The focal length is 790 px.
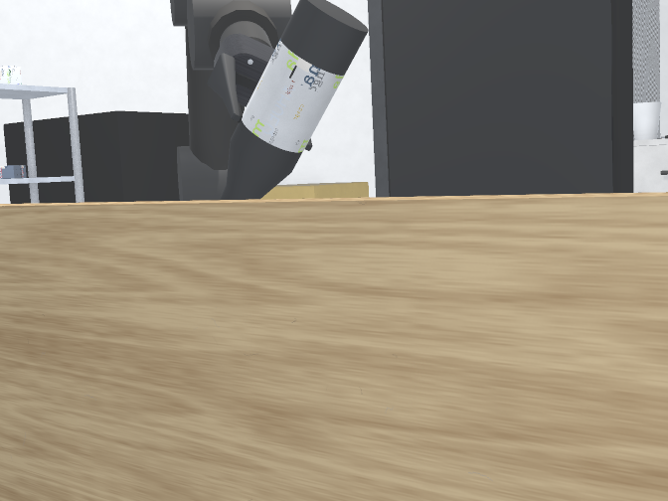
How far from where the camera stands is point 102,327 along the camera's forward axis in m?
0.32

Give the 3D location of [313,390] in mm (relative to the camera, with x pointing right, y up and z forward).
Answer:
(-7, -46, 259)

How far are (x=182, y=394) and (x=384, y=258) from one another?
0.350 feet

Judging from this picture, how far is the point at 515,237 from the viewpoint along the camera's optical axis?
0.693ft

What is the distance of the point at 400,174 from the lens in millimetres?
904

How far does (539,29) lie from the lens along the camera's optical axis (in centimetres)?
54.2

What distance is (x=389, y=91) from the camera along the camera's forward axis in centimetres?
92.6

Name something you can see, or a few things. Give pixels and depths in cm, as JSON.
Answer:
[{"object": "bottle", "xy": [291, 97], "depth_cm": 63.8}]

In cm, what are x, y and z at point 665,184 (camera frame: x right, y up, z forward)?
(87.8, 17.5, 205.9)

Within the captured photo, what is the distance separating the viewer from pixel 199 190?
3.676 feet

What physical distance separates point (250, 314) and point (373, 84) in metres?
1.97

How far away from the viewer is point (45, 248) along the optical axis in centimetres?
33.8

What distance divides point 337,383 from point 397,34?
0.69m

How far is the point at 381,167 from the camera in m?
2.19

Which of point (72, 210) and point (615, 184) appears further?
point (615, 184)

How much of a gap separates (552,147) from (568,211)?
35.0 cm

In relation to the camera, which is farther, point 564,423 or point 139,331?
point 139,331

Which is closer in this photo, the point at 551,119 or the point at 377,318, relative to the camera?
the point at 377,318
